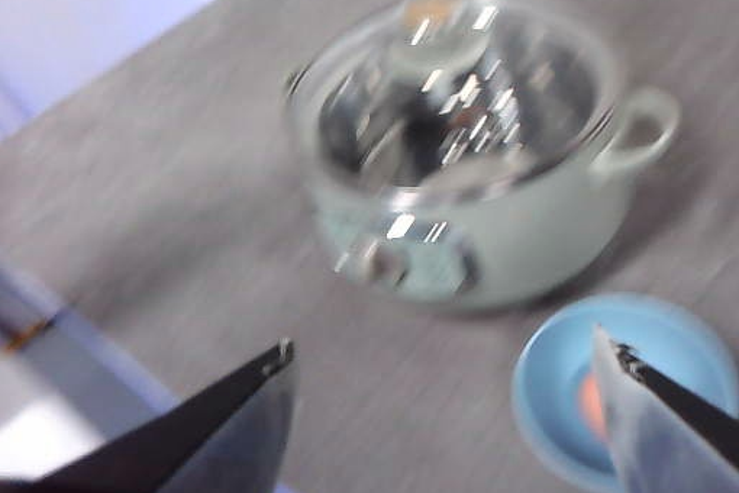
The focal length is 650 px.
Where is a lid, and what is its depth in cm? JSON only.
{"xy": [405, 102], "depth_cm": 54.5}
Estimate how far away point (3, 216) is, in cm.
67.4
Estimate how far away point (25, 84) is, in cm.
129.2
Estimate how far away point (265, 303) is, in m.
0.53
